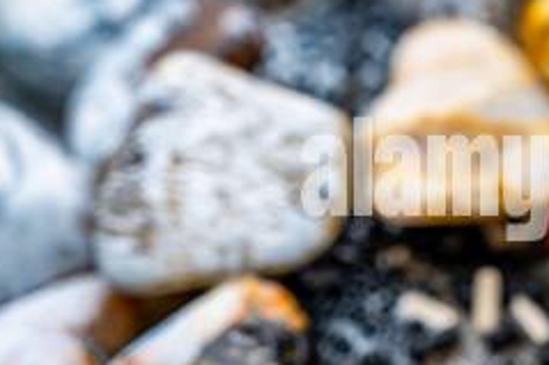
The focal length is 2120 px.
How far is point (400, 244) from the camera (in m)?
0.36
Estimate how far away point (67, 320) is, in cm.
34.5
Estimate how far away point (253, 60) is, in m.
0.38
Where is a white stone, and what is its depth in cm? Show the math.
Location: (219, 180)
Edges: (95, 242), (345, 118)
Size in pixels = √((345 - 95)² + (242 - 118)²) = 279 px
Actual size ≈ 4.6 cm
Depth = focal length · actual size / size in pixels = 2120 · 4.6 / 279 = 35.0 cm
